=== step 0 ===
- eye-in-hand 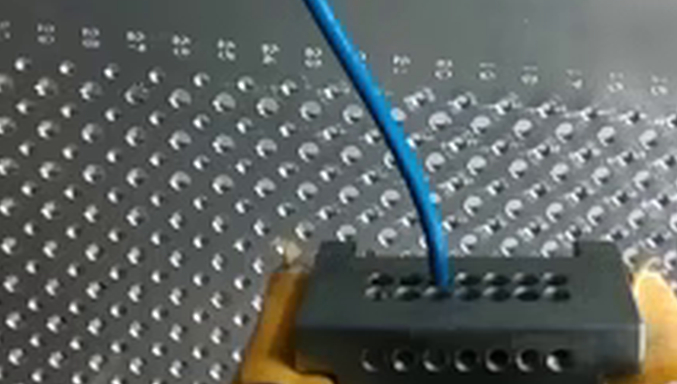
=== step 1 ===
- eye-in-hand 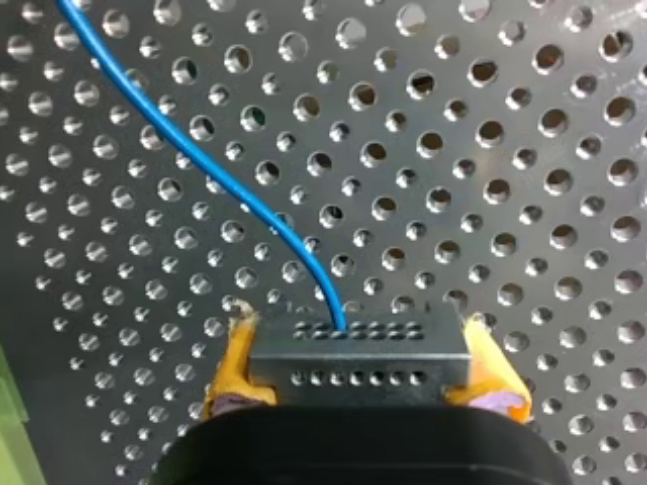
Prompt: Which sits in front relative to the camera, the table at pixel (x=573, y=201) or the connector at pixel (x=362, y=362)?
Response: The connector

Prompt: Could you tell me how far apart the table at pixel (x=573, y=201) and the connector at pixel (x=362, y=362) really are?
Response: Around 130 millimetres

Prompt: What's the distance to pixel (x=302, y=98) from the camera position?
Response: Around 214 millimetres

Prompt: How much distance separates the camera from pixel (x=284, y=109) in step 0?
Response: Around 449 millimetres

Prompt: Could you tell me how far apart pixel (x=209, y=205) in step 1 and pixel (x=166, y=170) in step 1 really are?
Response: Around 20 millimetres

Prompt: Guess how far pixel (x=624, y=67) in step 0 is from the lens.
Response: Around 425 millimetres

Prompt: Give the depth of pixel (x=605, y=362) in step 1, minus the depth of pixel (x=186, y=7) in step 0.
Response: -213 millimetres

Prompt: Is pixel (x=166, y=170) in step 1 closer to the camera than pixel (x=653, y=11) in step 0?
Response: Yep

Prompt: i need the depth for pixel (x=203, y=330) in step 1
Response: Around 258 millimetres

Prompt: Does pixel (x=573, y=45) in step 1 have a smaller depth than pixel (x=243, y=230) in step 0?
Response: Yep

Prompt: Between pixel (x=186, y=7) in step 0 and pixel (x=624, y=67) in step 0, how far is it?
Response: Around 200 millimetres

